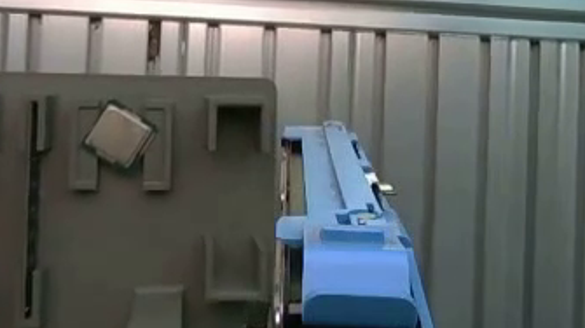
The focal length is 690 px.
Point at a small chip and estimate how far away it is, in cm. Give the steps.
Pixel: (121, 135)
Endpoints: (97, 122), (144, 152)
Apparent size = √((144 - 97)² + (152 - 122)²) = 56 px
Physical size ≈ 3.6 cm
Distance from the camera = focal length · physical size / apparent size = 690 · 3.6 / 56 = 44.4 cm
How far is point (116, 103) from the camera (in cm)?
45.4
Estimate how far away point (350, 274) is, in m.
0.113
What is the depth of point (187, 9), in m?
0.479
